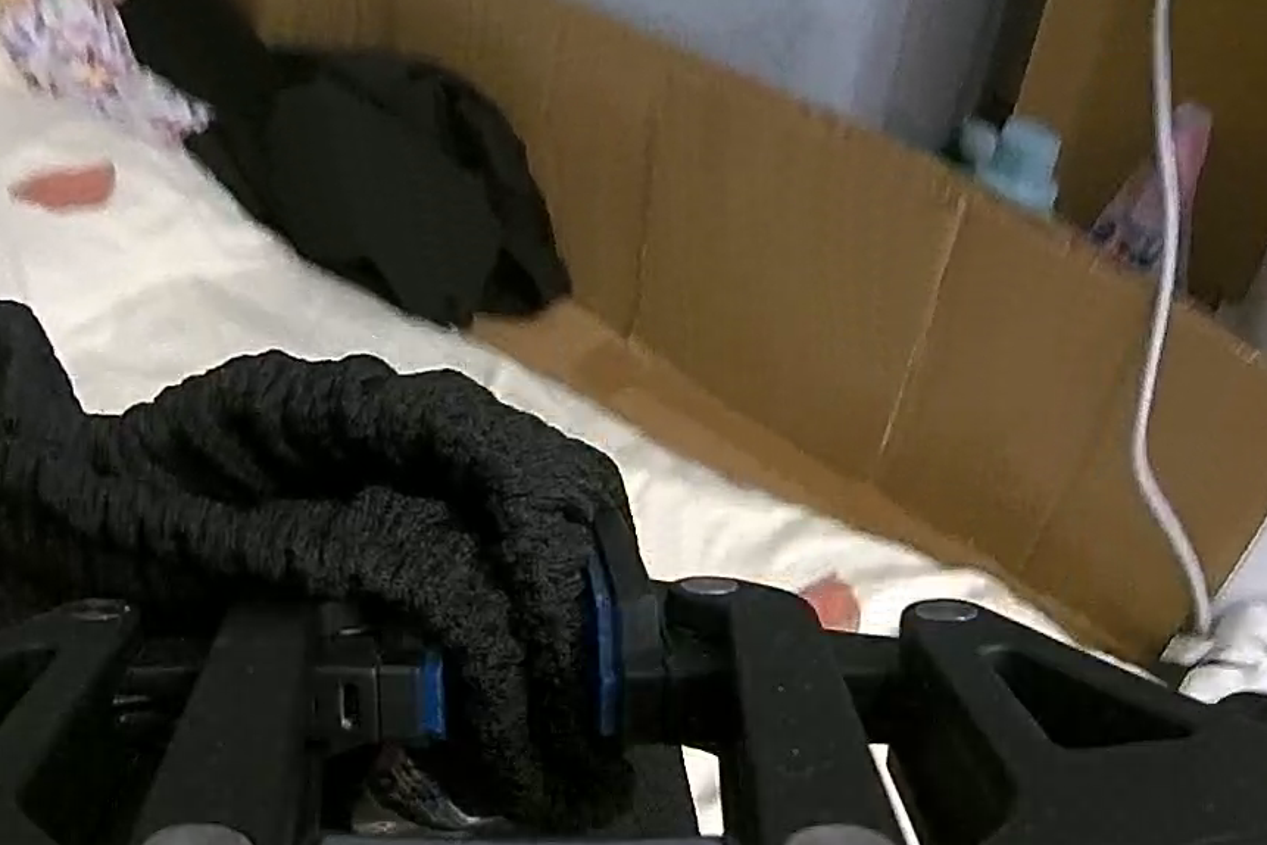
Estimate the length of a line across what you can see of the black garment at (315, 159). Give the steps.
Physical span ≈ 14.7 cm
Edge pixels: (277, 232), (372, 52)
Span in the image = √((372 - 277)² + (232 - 52)²) = 204 px
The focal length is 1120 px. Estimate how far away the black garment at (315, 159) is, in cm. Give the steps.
Distance = focal length · physical span / span in the image = 1120 · 14.7 / 204 = 80.7 cm
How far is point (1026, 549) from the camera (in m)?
0.611
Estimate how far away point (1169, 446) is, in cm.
51.5
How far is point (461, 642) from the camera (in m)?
0.102
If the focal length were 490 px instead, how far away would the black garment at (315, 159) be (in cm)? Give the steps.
Distance = focal length · physical span / span in the image = 490 · 14.7 / 204 = 35.3 cm
